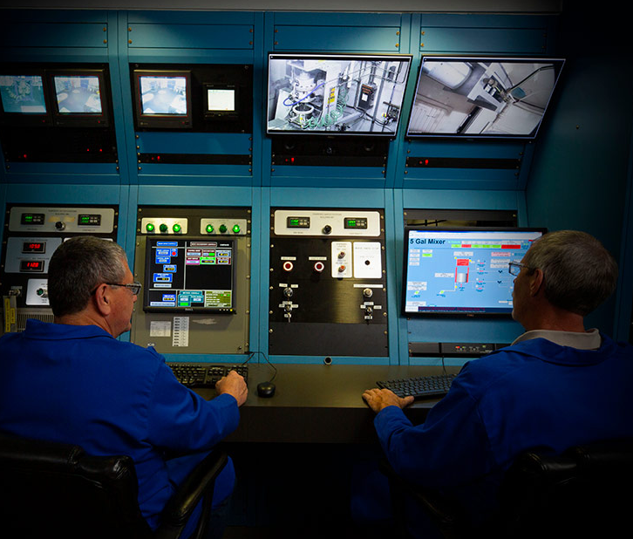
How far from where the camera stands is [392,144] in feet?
6.81

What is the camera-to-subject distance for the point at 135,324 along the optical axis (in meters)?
1.94

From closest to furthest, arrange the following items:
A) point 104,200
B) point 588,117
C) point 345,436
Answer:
point 345,436, point 588,117, point 104,200

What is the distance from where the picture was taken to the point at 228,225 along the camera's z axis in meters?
2.04

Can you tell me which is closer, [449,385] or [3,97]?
[449,385]

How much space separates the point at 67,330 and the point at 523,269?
1.25 meters

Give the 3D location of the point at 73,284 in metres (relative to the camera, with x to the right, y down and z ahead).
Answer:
(-0.68, 0.04, 1.08)

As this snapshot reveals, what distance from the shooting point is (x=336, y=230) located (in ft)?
6.77

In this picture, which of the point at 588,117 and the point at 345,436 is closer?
the point at 345,436

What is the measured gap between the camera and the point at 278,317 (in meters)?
1.96

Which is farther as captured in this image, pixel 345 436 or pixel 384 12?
pixel 384 12

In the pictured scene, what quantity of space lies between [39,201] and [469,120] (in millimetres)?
2283

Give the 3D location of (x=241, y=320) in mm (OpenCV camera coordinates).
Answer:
(-382, 258, 1962)

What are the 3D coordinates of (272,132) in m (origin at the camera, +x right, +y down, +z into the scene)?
(-0.22, -0.70, 1.98)

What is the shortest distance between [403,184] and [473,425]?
148 cm

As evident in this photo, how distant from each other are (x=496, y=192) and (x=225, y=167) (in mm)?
1490

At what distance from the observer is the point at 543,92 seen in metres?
1.95

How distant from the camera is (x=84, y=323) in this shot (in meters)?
1.10

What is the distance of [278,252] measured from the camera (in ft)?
6.63

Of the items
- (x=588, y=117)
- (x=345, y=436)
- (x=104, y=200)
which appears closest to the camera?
(x=345, y=436)

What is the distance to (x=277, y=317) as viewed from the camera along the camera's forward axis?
196 cm

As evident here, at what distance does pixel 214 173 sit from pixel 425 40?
127cm

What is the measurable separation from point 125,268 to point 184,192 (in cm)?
99
